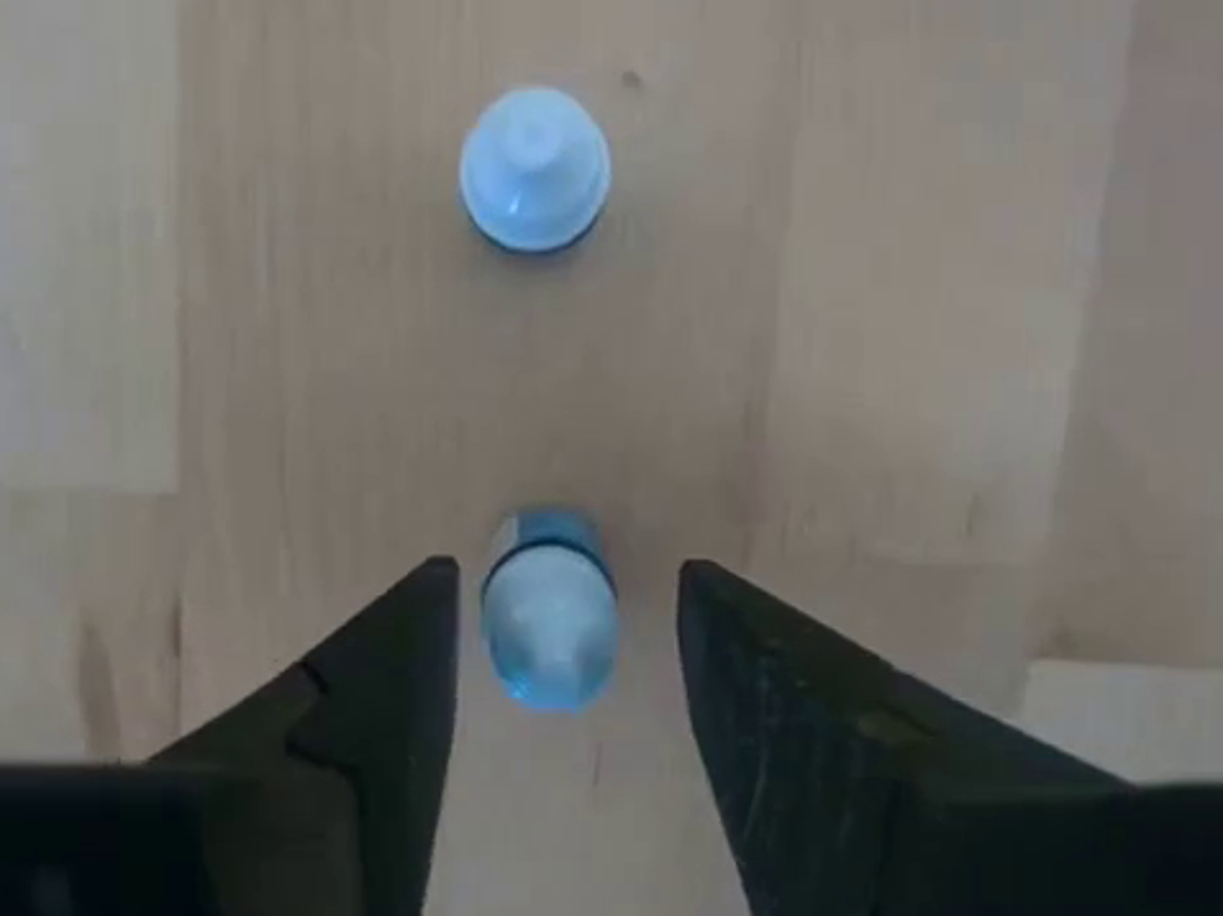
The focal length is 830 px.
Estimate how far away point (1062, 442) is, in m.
0.128
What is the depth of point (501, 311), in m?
0.130
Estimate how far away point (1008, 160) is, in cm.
12.4
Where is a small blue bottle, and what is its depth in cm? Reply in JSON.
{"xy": [549, 588], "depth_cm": 10.2}
